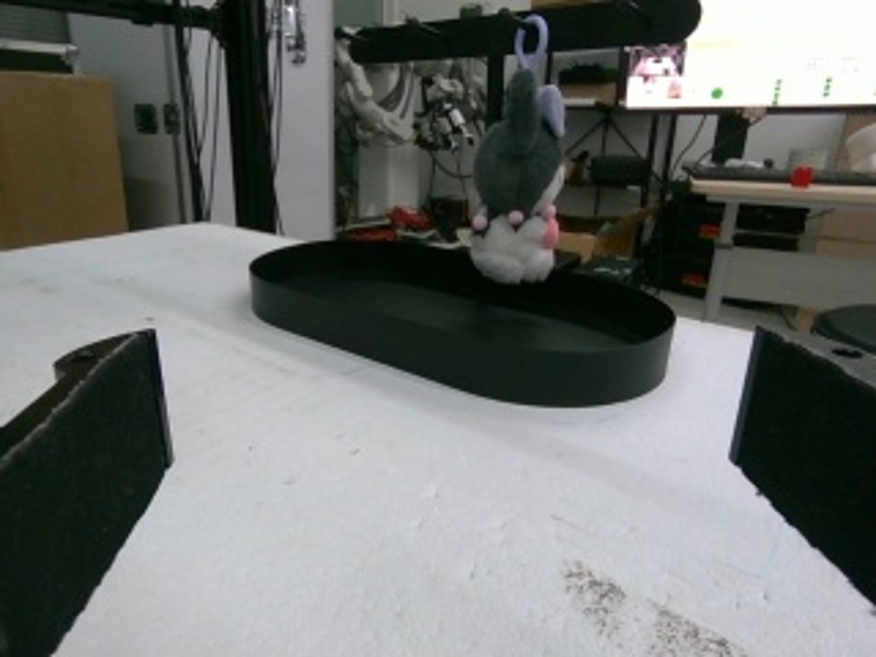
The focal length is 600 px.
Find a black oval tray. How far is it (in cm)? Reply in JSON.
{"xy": [464, 346], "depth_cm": 29.8}
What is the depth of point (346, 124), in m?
3.028
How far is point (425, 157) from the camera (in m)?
3.385
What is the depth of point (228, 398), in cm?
29.7
